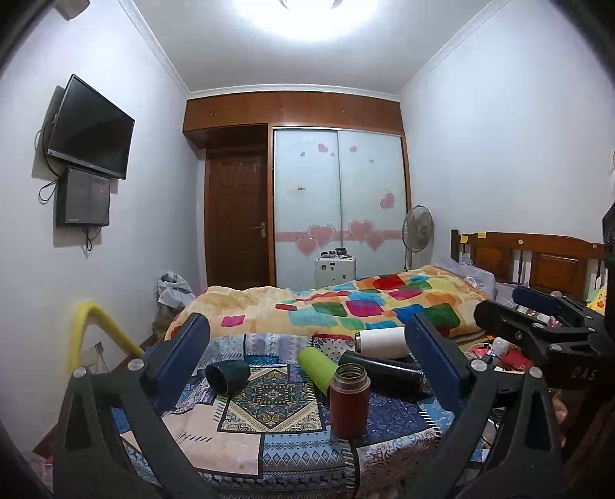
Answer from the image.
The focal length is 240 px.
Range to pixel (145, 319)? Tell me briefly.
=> Looks like 145 cm.
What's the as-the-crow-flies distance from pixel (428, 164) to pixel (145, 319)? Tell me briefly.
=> About 286 cm, straight-line.
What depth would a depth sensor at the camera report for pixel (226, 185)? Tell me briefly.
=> Approximately 288 cm.
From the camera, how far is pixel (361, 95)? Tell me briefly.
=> Roughly 233 cm.
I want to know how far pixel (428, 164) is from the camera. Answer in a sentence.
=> It's roughly 201 cm from the lens.
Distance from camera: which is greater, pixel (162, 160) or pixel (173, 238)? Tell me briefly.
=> pixel (173, 238)
